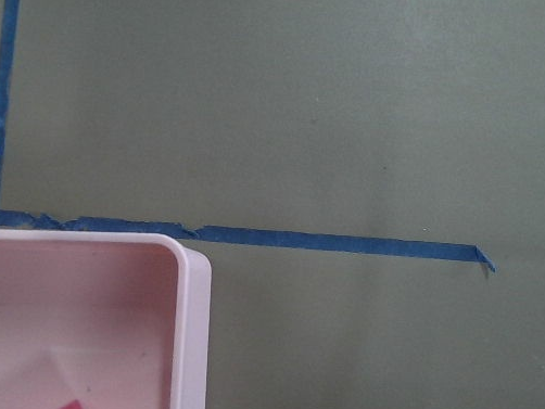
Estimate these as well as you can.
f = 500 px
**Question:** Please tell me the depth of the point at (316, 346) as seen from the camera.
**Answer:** About 12.2in.

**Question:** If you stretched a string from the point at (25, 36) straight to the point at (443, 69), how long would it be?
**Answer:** It comes to 10.8in.

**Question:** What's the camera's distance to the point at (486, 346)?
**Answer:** Depth: 11.9in.

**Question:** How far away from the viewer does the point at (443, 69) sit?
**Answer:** Around 12.5in.

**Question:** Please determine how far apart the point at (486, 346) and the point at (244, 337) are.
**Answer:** Approximately 5.8in.

